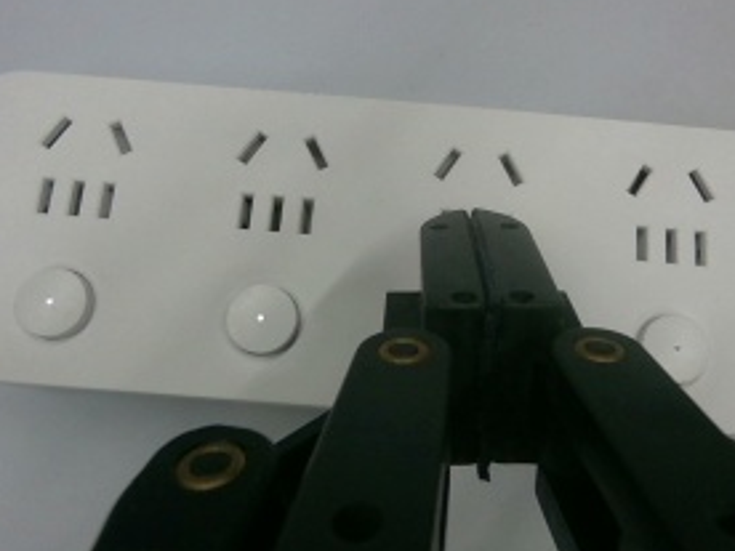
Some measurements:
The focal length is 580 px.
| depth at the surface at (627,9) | 16.3 centimetres |
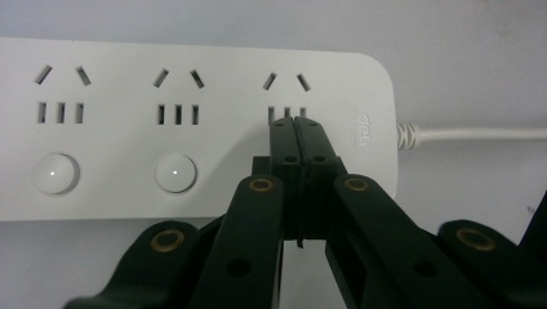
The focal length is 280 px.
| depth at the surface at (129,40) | 13.8 centimetres |
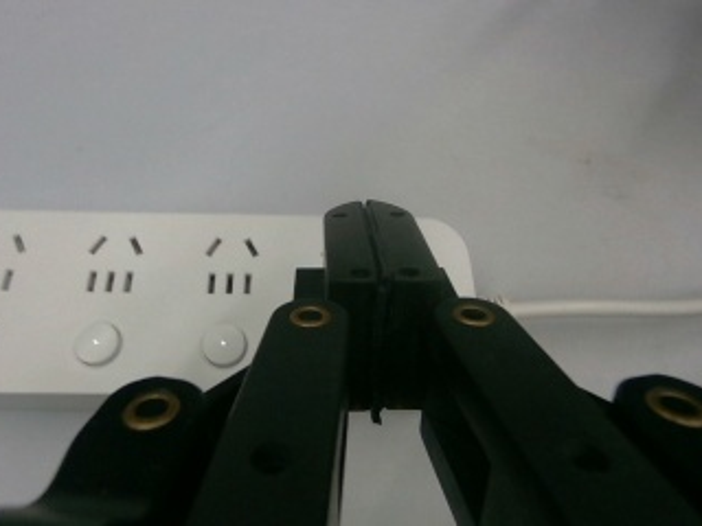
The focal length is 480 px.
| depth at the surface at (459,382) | 6.7 centimetres |
